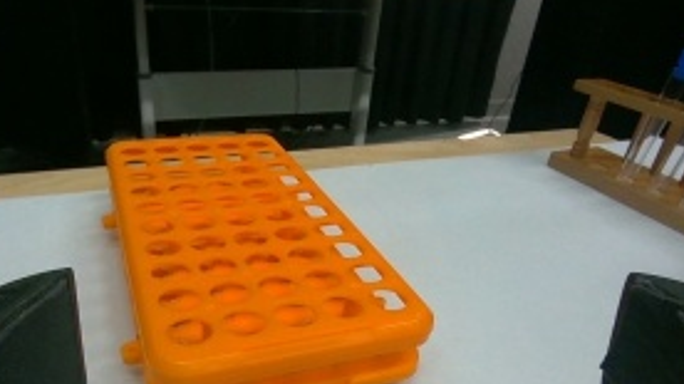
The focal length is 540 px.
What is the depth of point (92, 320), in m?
0.29
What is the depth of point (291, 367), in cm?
21.9
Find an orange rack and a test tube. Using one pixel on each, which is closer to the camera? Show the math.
Orange rack: pixel (283, 320), depth ≈ 23.0 cm
Test tube: pixel (640, 147), depth ≈ 51.5 cm
Depths: 23.0 < 51.5
Closer to the camera: orange rack
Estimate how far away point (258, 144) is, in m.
0.41
